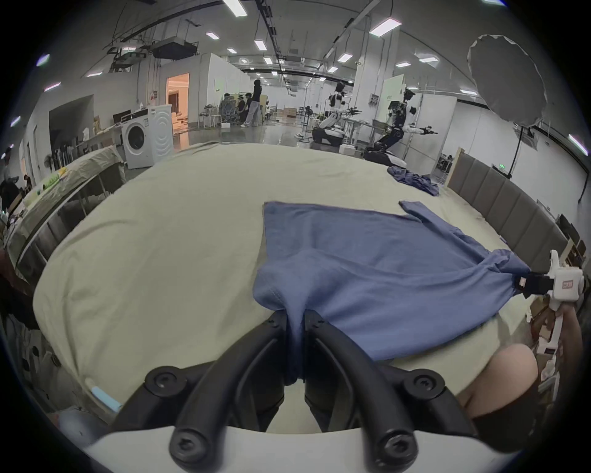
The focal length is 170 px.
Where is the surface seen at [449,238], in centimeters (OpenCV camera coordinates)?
(43.5, 0.3, 37.0)

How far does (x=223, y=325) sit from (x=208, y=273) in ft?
0.28

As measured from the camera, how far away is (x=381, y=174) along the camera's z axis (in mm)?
803

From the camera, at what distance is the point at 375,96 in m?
4.22

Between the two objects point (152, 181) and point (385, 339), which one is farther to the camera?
point (152, 181)

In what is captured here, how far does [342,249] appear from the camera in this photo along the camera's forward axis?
0.26m

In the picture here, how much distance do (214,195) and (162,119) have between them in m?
2.56

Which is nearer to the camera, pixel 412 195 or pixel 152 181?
pixel 152 181

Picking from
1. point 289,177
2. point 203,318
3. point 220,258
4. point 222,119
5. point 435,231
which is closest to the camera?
point 203,318

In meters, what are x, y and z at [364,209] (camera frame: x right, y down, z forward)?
(0.184, -0.075, 0.442)

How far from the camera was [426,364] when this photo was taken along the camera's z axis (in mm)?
135

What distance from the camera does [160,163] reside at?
60.3 cm

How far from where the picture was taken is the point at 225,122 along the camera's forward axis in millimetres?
5059

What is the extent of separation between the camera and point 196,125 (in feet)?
17.15

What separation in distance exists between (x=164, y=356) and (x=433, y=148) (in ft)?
11.90

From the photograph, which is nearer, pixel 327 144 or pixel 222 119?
pixel 327 144

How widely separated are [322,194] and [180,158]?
689mm

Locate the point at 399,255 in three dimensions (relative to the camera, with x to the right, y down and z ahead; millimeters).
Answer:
(179, 32, 267)

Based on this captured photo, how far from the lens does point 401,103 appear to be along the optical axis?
1.78 m

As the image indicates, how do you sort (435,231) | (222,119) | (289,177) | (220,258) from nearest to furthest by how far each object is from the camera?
(220,258)
(435,231)
(289,177)
(222,119)

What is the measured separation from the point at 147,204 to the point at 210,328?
389 millimetres

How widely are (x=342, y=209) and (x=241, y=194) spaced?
0.25 m

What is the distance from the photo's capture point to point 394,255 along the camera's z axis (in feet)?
0.87
